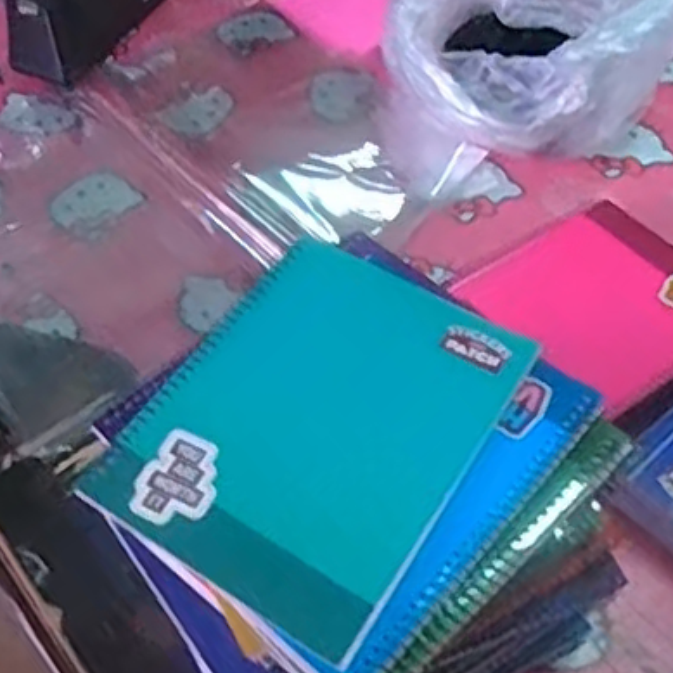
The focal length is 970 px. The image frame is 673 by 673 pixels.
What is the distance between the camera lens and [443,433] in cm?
48.7

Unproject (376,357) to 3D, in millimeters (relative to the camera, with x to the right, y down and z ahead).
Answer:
(20, 10, 511)

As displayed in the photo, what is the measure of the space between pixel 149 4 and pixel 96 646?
72.5 cm

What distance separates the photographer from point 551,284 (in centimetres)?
76.4

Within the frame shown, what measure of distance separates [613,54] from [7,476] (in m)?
0.59

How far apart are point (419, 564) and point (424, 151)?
0.54 m

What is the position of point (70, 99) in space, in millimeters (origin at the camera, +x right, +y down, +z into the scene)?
(-277, -247, 977)

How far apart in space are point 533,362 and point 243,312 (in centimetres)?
15.3

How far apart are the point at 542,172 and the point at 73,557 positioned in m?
0.52

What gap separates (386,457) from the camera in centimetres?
47.9

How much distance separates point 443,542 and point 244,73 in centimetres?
68.1

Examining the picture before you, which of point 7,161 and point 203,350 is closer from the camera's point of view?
point 203,350

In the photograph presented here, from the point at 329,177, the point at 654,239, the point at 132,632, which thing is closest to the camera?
the point at 132,632

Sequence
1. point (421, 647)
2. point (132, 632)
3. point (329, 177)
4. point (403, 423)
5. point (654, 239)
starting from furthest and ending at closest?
point (329, 177), point (654, 239), point (132, 632), point (403, 423), point (421, 647)

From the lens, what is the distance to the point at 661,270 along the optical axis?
0.78 metres

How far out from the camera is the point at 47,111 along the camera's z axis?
3.115ft

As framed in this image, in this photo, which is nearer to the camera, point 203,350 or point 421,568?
point 421,568

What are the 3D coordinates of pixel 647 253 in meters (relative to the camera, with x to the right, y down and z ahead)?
(0.242, -0.066, 0.787)

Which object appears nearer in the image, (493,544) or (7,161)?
(493,544)

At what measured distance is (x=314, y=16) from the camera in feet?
3.56

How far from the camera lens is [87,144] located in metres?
0.99

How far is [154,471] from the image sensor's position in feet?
1.52

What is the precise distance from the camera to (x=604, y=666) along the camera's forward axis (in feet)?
2.01
